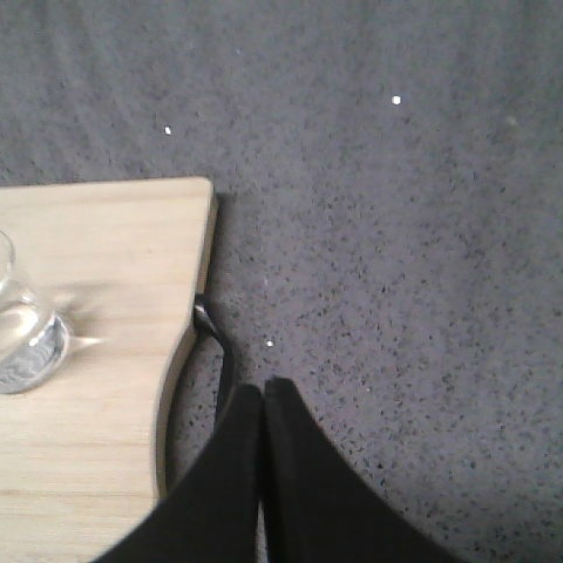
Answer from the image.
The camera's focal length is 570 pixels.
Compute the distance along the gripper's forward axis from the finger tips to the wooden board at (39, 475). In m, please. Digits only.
0.088

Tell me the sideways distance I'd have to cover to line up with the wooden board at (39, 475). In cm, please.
left: 8.9

